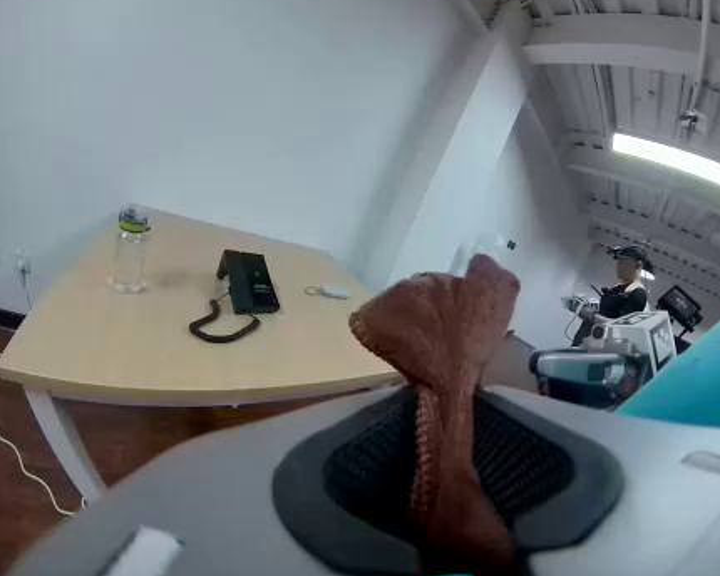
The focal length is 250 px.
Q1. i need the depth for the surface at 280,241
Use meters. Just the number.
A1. 1.31

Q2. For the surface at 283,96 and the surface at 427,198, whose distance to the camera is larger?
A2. surface at 427,198

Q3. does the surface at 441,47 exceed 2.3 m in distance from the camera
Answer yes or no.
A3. No.

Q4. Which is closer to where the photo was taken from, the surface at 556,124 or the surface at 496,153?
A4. surface at 496,153

